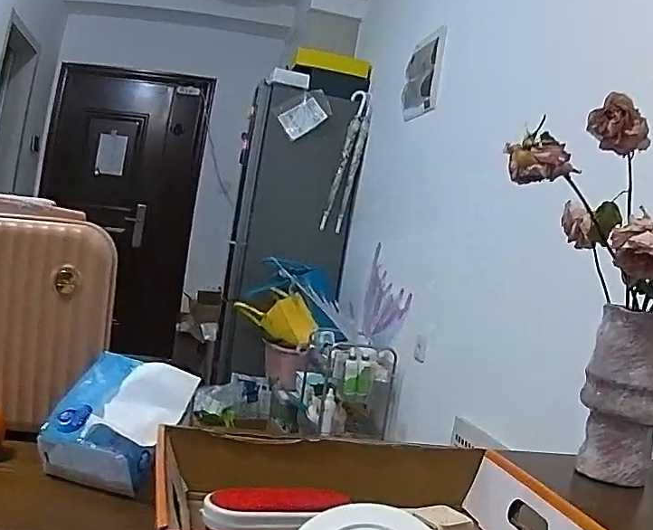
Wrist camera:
the point at 301,99 range from camera (feet) ... 11.0
the point at 196,313 depth from viewpoint (feet) ... 15.1
depth reading for the point at 540,34 (feet) ... 5.7
